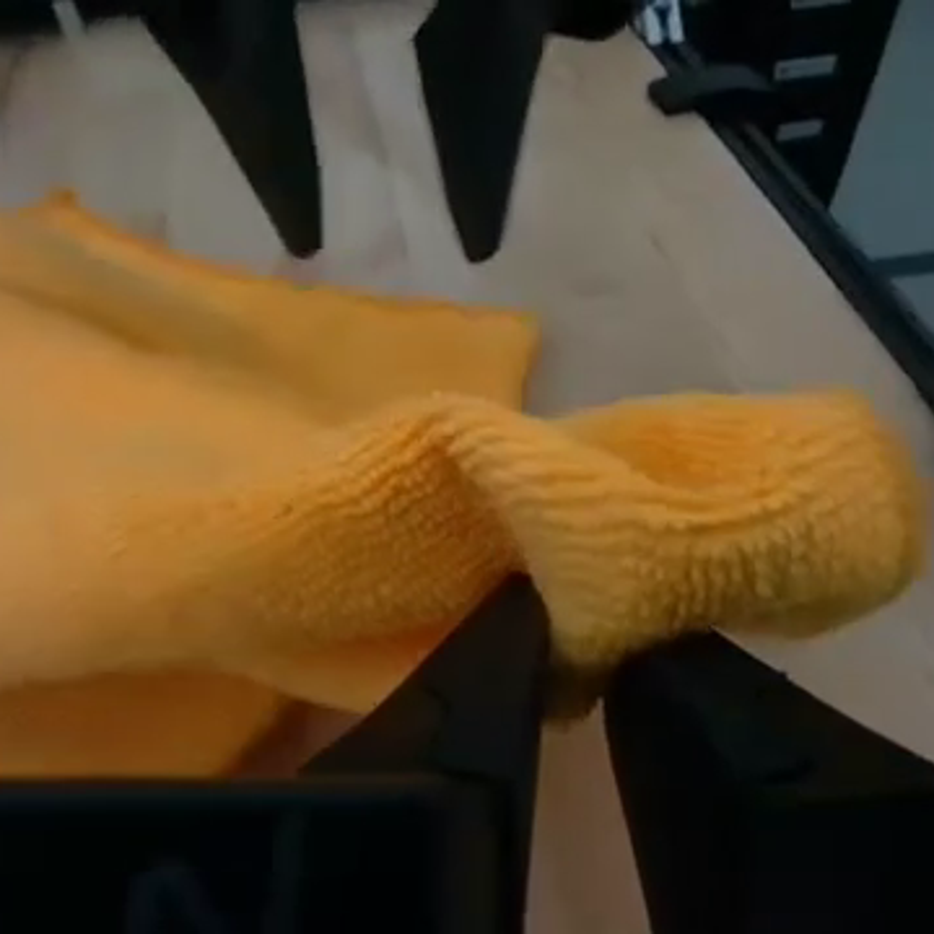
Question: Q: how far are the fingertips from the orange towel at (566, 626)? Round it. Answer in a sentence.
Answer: The orange towel at (566, 626) is located 2 centimetres from the end effector's fingertips.

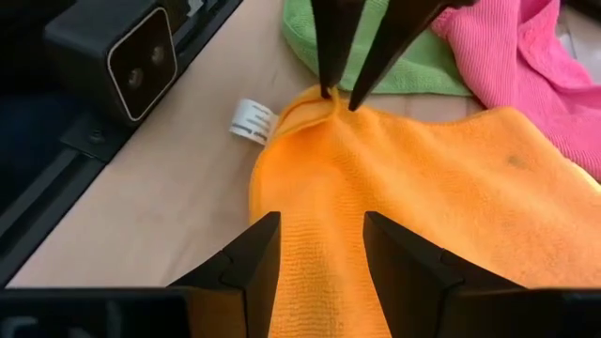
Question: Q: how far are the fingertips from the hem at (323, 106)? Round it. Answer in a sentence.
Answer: The hem at (323, 106) is located 8 centimetres from the end effector's fingertips.

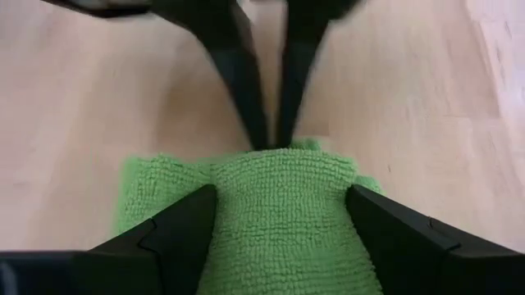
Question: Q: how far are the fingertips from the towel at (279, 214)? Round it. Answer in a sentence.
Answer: The towel at (279, 214) is located 1 centimetre from the end effector's fingertips.

